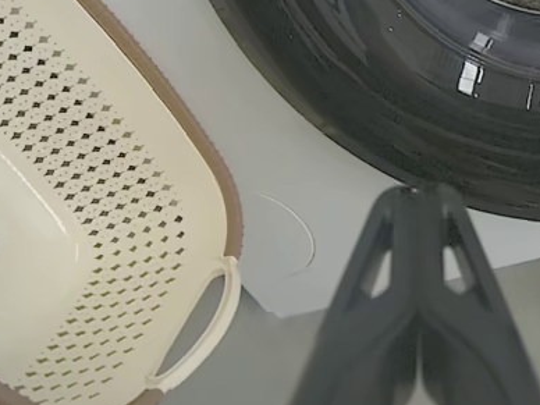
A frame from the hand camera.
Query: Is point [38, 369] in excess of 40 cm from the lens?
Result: Yep.
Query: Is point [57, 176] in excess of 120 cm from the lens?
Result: Nope.
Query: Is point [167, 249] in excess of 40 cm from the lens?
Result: Yep.
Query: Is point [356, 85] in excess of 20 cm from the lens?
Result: Yep.
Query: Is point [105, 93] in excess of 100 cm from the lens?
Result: Nope.
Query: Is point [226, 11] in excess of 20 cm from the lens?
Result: Yep.
